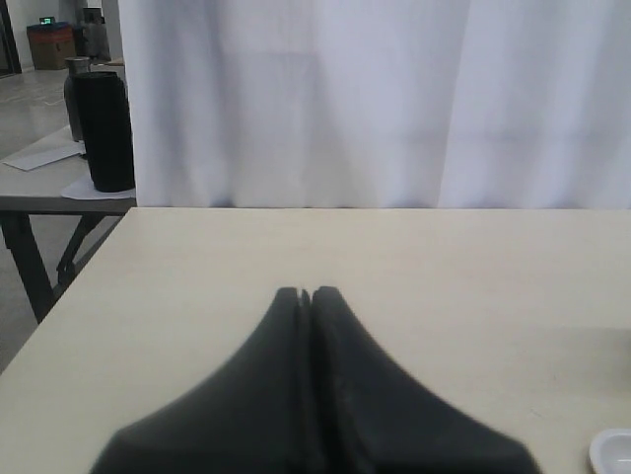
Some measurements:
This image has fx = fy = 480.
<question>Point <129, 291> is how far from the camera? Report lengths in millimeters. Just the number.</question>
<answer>514</answer>
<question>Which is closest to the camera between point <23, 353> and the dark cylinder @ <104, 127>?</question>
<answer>point <23, 353></answer>
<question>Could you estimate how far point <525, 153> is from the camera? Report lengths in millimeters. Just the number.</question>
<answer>675</answer>
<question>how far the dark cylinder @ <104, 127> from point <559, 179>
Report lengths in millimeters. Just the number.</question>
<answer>675</answer>
